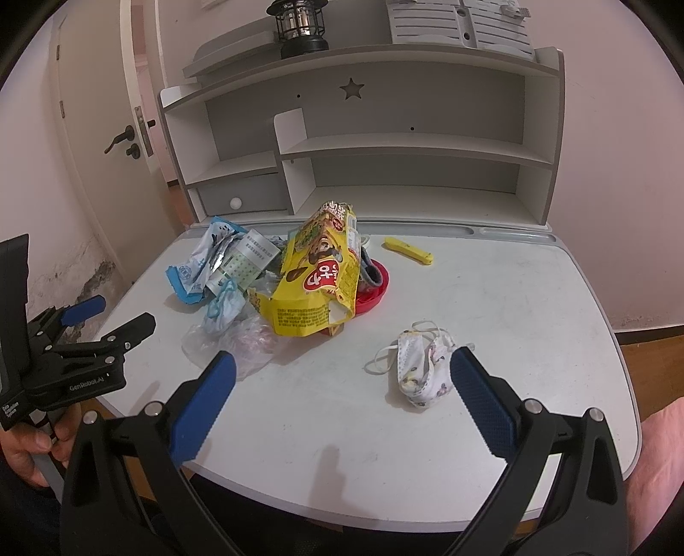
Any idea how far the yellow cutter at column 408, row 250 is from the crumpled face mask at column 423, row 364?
0.177 meters.

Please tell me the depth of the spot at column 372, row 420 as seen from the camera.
0.194 meters.

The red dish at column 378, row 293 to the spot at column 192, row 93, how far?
0.489 meters.

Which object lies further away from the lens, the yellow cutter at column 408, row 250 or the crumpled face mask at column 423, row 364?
The yellow cutter.

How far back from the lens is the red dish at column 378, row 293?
0.279 meters.

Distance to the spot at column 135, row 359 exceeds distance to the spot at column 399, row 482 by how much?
0.108 meters.

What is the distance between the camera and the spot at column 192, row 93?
0.336 meters.

